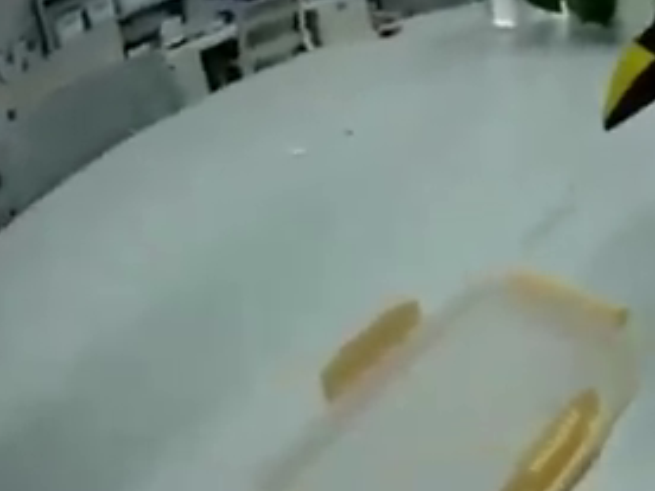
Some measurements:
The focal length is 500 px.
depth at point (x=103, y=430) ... 28.7 centimeters
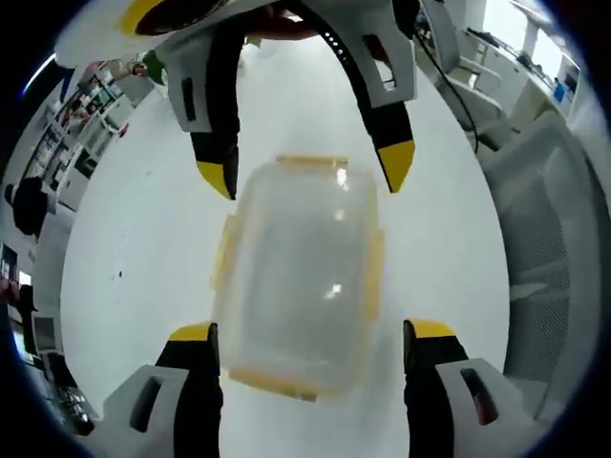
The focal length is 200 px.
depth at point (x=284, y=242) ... 21.7 centimeters
